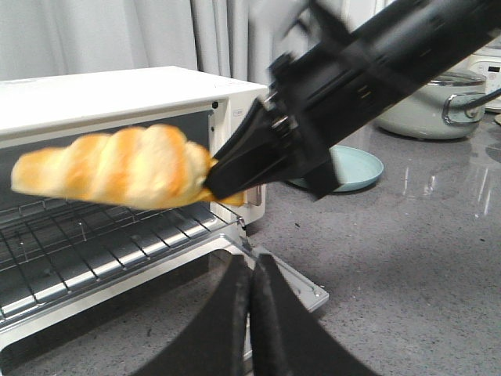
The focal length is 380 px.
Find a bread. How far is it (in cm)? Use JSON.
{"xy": [139, 168], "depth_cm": 23.4}
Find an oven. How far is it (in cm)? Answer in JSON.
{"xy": [72, 254], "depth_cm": 37.6}
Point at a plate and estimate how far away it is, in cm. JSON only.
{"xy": [358, 168], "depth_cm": 70.9}
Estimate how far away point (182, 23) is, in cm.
66.9
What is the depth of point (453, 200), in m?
0.605
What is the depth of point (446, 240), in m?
0.504
